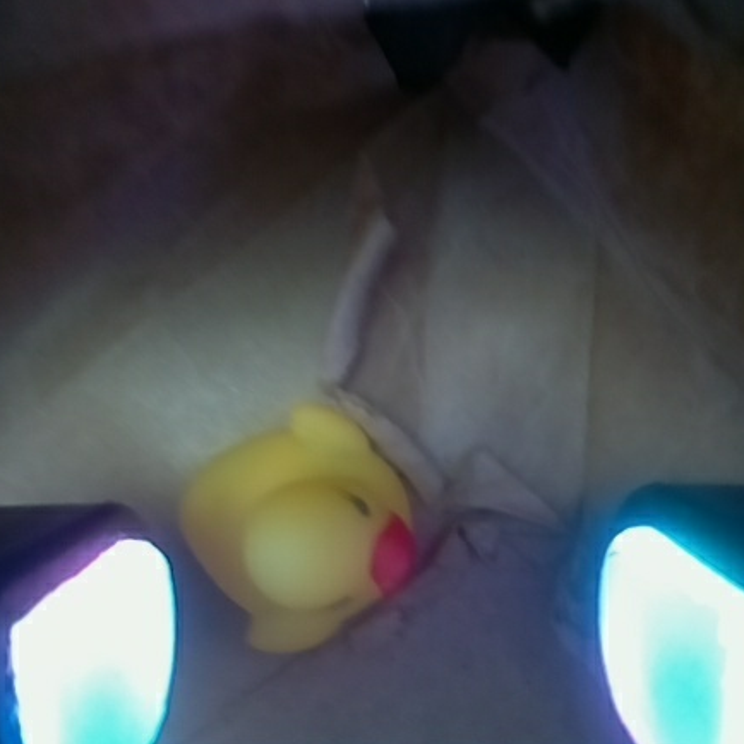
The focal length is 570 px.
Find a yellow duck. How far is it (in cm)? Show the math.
Pixel: (295, 520)
Opposite edges: (218, 582), (393, 472)
Size in pixels = sqrt((393 - 218)^2 + (582 - 472)^2) = 207 px
Physical size ≈ 3.4 cm
Distance from the camera = focal length * physical size / size in pixels = 570 * 3.4 / 207 = 9.4 cm
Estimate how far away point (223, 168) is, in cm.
10.0
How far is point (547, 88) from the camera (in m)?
0.09
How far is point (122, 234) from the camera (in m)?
0.10
